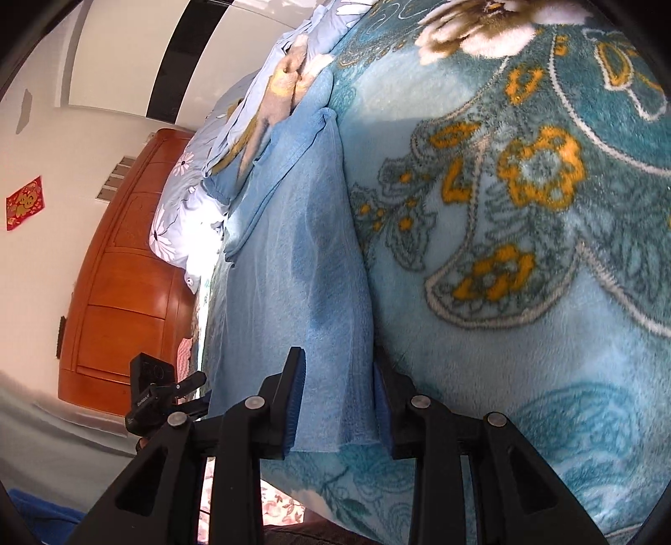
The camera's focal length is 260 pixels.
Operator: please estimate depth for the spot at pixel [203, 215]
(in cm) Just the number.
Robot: 70.3
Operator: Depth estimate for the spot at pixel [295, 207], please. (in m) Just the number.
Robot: 0.235
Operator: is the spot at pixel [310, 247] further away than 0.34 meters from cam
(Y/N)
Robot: N
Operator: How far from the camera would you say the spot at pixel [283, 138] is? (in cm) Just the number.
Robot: 32.0
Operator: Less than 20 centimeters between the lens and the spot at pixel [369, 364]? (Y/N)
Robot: Y
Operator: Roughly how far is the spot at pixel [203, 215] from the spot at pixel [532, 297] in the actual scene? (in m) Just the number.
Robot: 0.826
